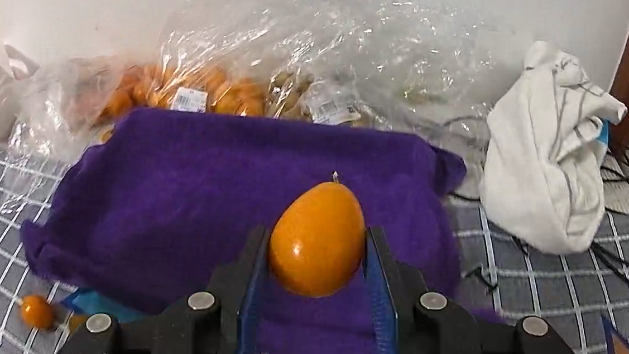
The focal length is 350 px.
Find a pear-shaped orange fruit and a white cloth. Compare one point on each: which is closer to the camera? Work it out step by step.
Pear-shaped orange fruit: pixel (317, 241), depth ~ 10.4 cm
White cloth: pixel (543, 188), depth ~ 23.2 cm
Comparison: 10.4 < 23.2
Answer: pear-shaped orange fruit
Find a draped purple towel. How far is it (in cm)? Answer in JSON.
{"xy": [156, 206], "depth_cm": 30.6}
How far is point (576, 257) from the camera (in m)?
0.245
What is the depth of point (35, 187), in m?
0.322
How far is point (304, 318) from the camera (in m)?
0.226
